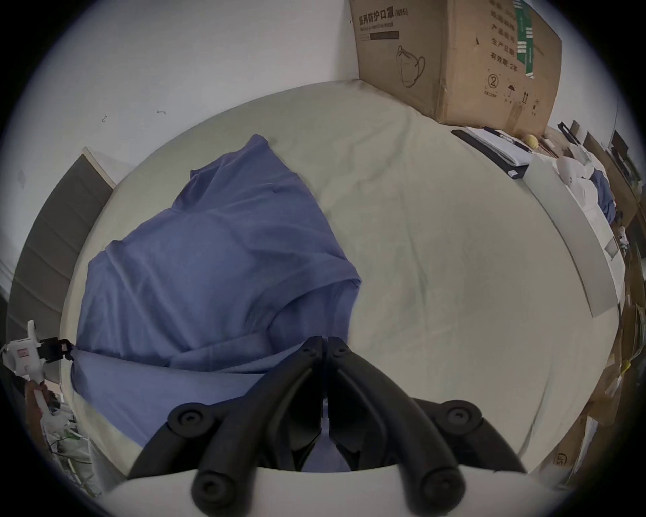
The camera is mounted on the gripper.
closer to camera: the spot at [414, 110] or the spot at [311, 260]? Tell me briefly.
The closer one is the spot at [311, 260].

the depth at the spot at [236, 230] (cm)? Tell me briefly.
Around 20cm.

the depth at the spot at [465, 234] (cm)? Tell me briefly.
Maybe 16cm.

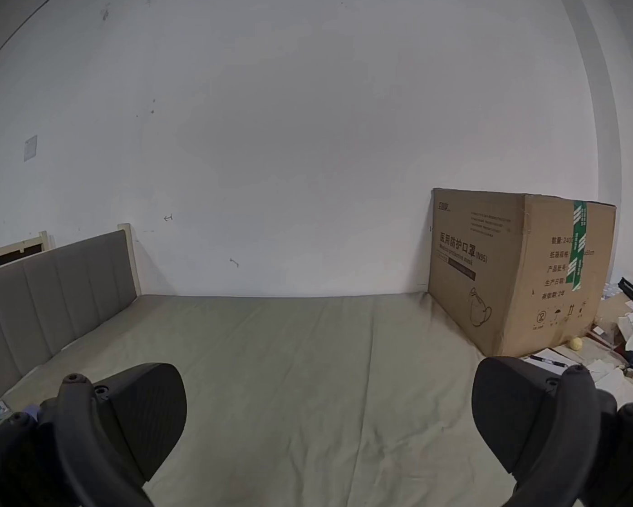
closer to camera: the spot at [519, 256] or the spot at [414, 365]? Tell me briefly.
The closer one is the spot at [519, 256].

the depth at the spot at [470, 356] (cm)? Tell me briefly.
Around 65cm.

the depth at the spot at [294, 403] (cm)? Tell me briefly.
Maybe 54cm.

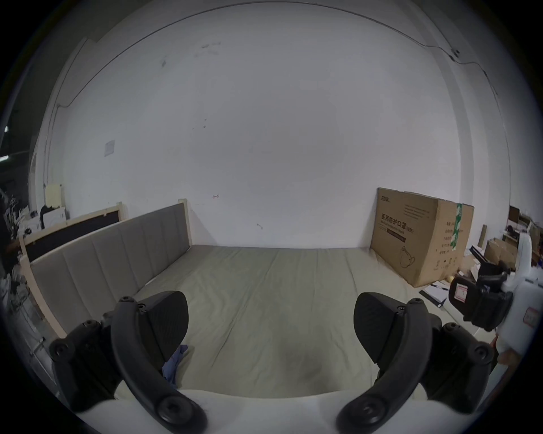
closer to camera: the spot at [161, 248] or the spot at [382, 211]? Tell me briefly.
The closer one is the spot at [161, 248].

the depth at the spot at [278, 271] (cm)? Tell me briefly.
Around 87cm.

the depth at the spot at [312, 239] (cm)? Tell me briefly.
Maybe 119cm.

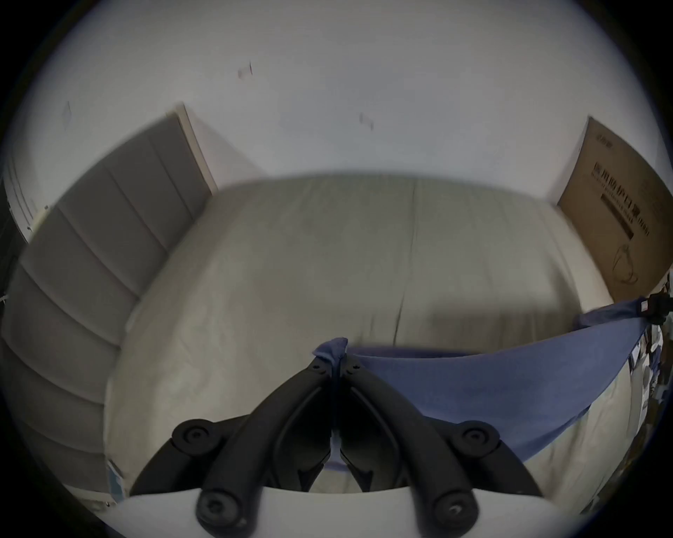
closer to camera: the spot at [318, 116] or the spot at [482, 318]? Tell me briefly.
The closer one is the spot at [482, 318].

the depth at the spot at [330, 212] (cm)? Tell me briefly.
Around 43cm.

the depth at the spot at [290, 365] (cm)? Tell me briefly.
Maybe 24cm.

